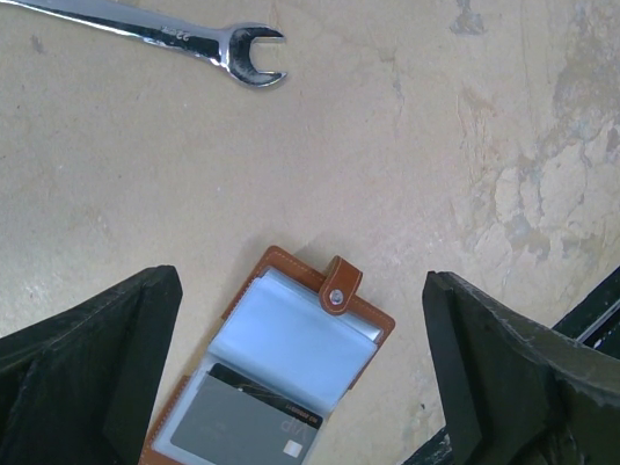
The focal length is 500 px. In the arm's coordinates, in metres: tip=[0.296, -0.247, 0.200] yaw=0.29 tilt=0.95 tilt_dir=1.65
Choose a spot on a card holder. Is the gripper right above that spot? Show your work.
Card holder: at (303, 333)
Going straight down, the gripper lands at: (231, 255)
Gap right in the image ≈ 0.045 m
Gap up in the image ≈ -0.051 m
Image right, in the arm's axes = (cos(yaw), sin(yaw)) = (cos(0.29), sin(0.29)) = (0.958, 0.286)
Image up, in the arm's axes = (-sin(yaw), cos(yaw)) = (-0.286, 0.958)
Move = gap right * image right + gap up * image up = 0.045 * (0.958, 0.286) + (-0.051) * (-0.286, 0.958) = (0.058, -0.036) m
Goal = tip + move = (0.296, -0.247) + (0.058, -0.036) = (0.354, -0.283) m
Distance to move = sqrt(0.058^2 + (-0.036)^2) = 0.068 m
Lined up (within 0.02 m)? 0.068 >= 0.02, so no
